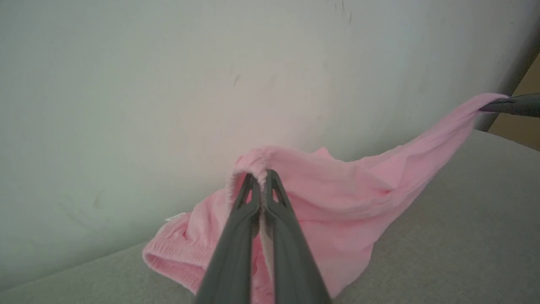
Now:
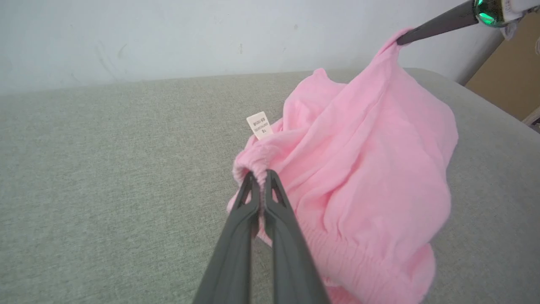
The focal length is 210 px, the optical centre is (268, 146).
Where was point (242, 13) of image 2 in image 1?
[259, 125]
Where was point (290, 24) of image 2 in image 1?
[316, 123]
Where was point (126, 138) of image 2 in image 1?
out of view
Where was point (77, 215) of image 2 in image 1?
out of view
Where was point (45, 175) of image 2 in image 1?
out of view
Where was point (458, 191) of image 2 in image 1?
out of view
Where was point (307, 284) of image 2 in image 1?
on the gripper
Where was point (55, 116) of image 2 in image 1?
out of view
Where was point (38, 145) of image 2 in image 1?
out of view
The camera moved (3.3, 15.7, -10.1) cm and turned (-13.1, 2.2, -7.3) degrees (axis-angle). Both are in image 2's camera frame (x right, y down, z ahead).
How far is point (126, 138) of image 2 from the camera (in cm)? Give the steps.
Match in image 1: out of view, so can't triangulate
Depth ~ 20.1 cm
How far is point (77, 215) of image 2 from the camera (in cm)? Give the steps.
Match in image 1: out of view, so can't triangulate
Depth ~ 14.3 cm
